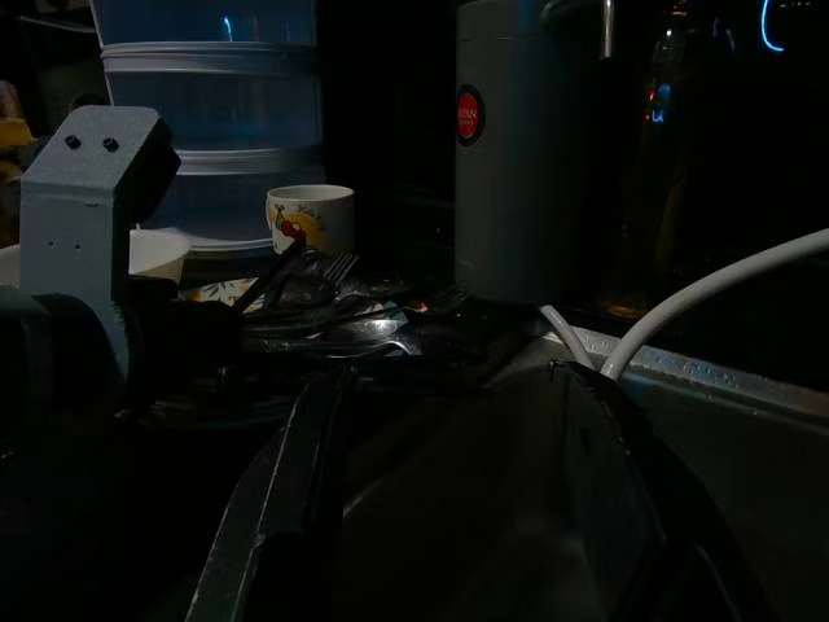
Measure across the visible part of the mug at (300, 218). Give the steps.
Physical size ≈ 8.3 cm
Endpoints: (267, 218), (352, 218)
Size in pixels = 352 − 267 = 85 px
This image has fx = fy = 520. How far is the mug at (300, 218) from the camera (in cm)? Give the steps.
Distance = focal length × physical size / size in pixels = 520 × 8.3 / 85 = 50.8 cm
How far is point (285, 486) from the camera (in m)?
0.07
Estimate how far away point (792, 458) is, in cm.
37.3
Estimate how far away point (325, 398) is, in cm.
9.0
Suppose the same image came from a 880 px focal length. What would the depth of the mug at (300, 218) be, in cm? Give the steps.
Distance = focal length × physical size / size in pixels = 880 × 8.3 / 85 = 85.9 cm
